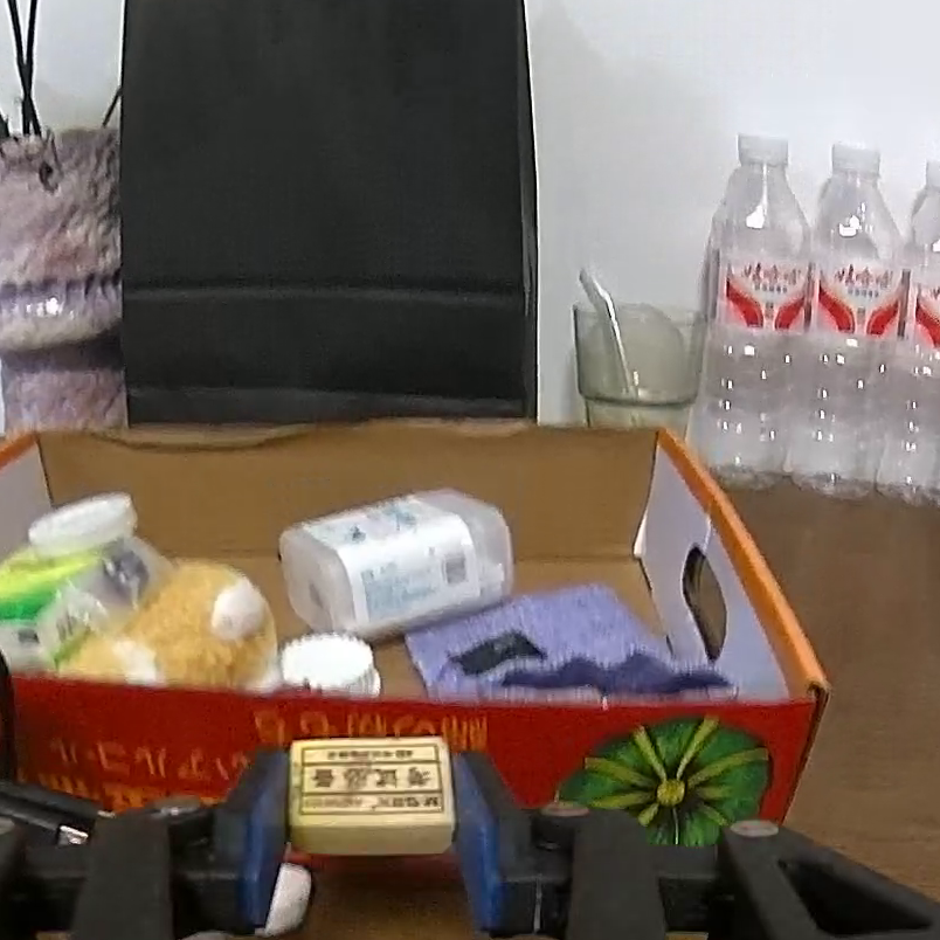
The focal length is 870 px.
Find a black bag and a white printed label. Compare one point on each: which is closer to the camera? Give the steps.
Black bag: pixel (324, 157), depth: about 45.6 cm
White printed label: pixel (409, 558), depth: about 34.3 cm
Depths: 34.3 < 45.6
Answer: white printed label
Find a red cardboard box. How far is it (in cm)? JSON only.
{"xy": [623, 510], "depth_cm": 41.2}
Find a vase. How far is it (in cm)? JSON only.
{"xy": [39, 205], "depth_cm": 50.2}
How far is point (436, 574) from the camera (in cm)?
34.8
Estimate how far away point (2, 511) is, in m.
0.399
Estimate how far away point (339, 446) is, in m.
0.413
